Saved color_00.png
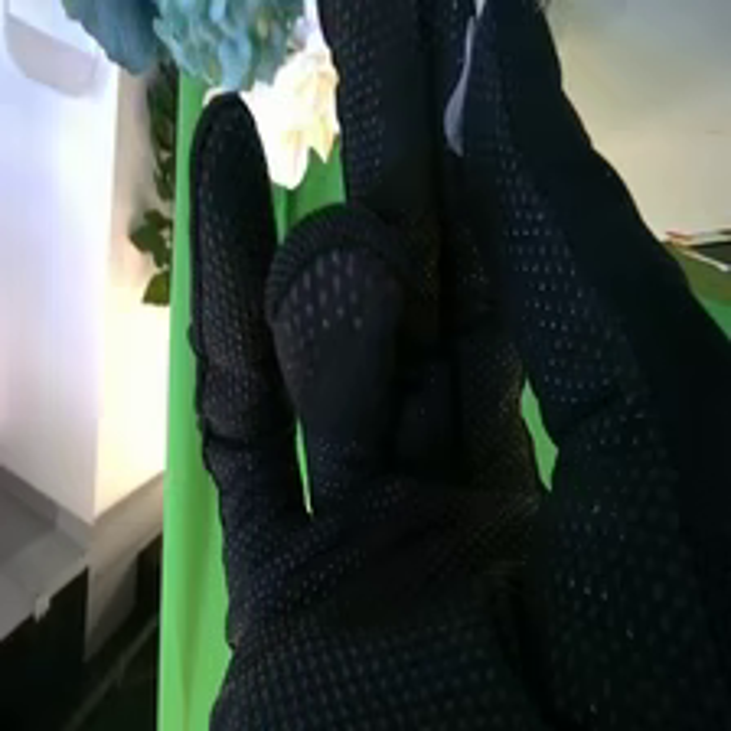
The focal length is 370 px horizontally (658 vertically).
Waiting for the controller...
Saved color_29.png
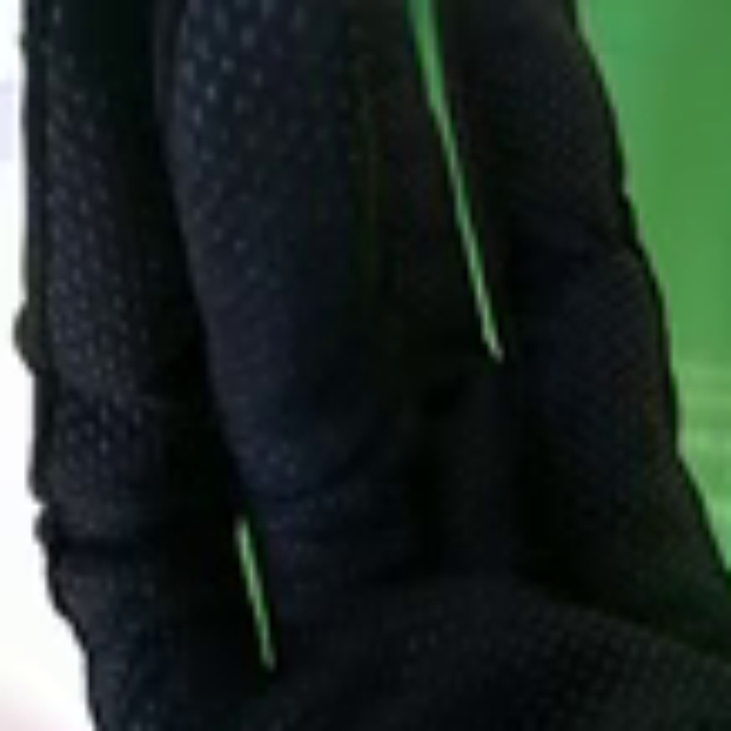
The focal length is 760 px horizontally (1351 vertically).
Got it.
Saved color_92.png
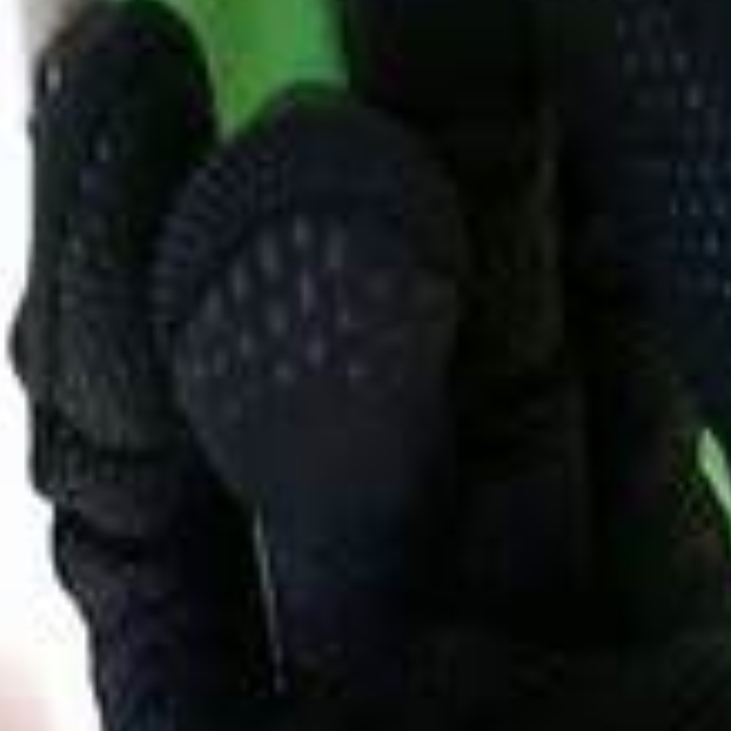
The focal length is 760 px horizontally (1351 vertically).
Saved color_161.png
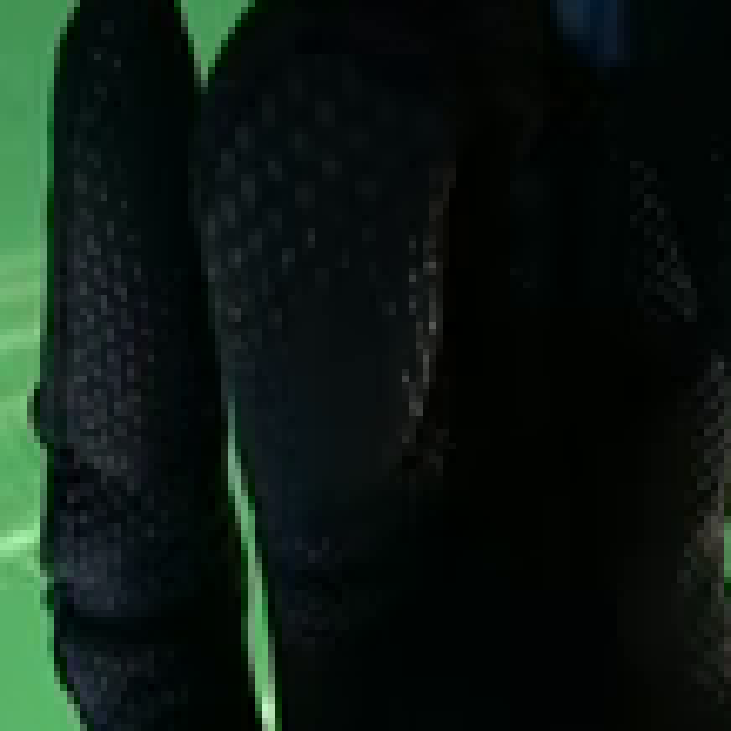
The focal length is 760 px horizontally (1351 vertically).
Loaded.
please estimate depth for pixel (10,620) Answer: Maybe 0.73 m.
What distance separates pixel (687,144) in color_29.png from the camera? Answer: 0.68 m, roughly.
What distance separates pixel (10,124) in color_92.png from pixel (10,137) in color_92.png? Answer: roughly 0.03 m
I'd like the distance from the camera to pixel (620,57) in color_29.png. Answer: That's 0.70 m.
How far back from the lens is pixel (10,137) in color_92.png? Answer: 2.94 m.
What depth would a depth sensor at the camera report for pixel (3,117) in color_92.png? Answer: The camera is 2.93 m from pixel (3,117) in color_92.png.
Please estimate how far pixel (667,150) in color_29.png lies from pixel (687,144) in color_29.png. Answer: Around 0.02 m.
